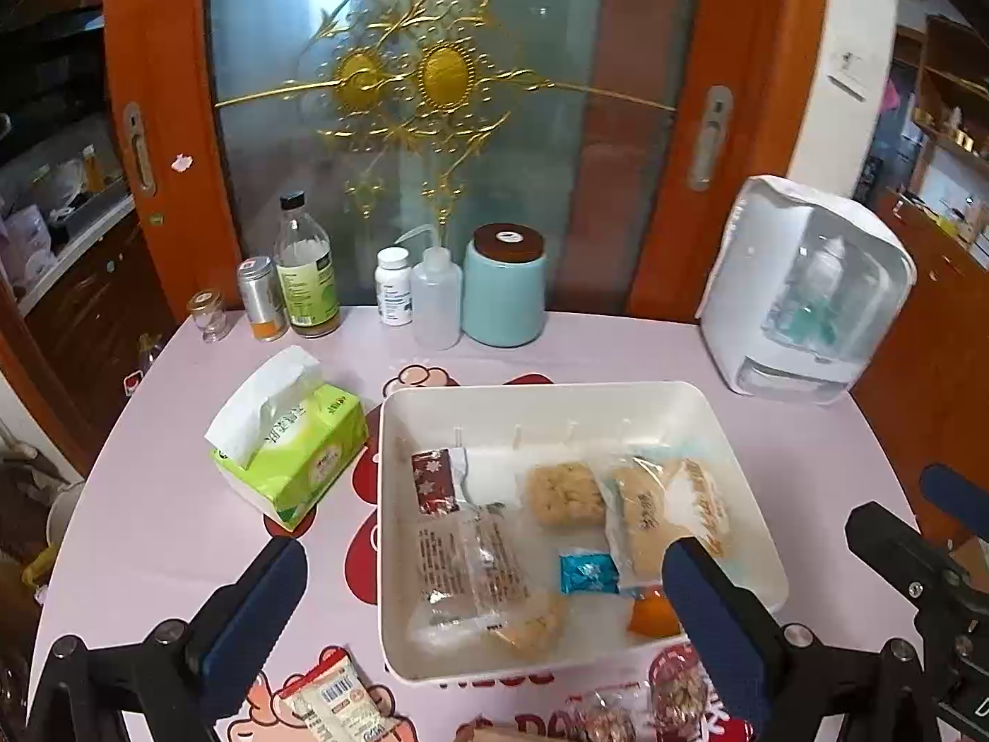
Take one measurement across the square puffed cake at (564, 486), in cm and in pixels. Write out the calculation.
Real size ≈ 5.9 cm
Endpoints: (564, 463), (565, 526)
Size in the image = √((565 − 564)² + (526 − 463)²) = 63 px
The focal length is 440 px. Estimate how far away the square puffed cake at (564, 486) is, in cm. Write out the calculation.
Distance = focal length × real size ÷ size in the image = 440 × 5.9 ÷ 63 = 41.2 cm
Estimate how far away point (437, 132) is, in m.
0.446
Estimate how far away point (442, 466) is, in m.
0.413
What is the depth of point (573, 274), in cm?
62.4
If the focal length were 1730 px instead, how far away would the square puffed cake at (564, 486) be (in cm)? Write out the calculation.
Distance = focal length × real size ÷ size in the image = 1730 × 5.9 ÷ 63 = 162.0 cm
